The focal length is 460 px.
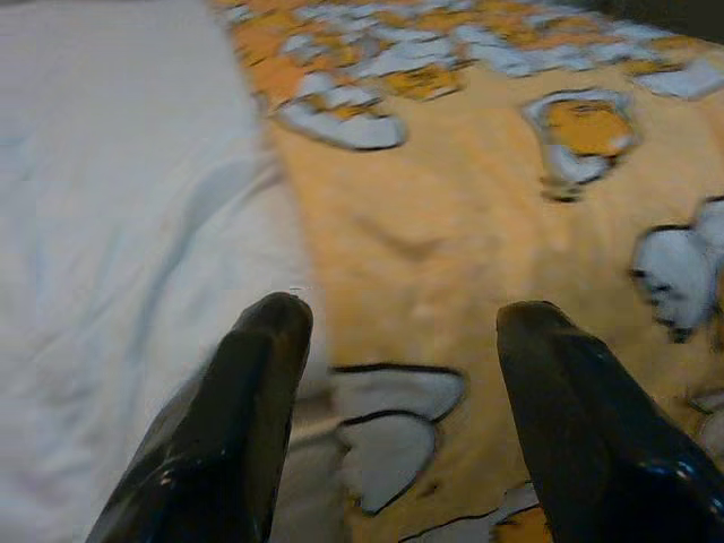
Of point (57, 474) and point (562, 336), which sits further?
point (57, 474)

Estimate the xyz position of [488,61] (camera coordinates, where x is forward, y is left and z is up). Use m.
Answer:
(0.685, -0.182, 0.316)

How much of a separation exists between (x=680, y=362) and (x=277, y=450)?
496mm

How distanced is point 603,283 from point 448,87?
0.33m

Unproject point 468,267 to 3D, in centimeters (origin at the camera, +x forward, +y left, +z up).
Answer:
(36.4, -8.1, 0.4)

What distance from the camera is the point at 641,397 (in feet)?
0.21

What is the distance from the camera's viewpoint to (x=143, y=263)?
352mm

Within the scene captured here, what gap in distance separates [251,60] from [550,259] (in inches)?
21.15

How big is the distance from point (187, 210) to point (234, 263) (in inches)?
3.20

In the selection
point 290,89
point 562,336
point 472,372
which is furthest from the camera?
point 290,89

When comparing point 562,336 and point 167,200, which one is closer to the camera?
point 562,336

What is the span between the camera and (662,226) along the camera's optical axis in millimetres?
429

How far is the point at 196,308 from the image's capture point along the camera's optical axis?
0.33 meters

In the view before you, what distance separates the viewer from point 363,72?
0.63 metres

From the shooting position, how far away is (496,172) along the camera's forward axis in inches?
16.53

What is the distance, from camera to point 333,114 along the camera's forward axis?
491 millimetres

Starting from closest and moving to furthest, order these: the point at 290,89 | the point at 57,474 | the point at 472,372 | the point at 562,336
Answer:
the point at 562,336 → the point at 57,474 → the point at 472,372 → the point at 290,89

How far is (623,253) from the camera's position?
40.5 cm

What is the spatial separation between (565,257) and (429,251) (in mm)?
117

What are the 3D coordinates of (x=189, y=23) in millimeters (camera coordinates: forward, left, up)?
(851, 329, 466)

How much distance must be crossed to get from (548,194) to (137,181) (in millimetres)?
381

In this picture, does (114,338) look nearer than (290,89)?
Yes

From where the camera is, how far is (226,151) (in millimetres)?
476
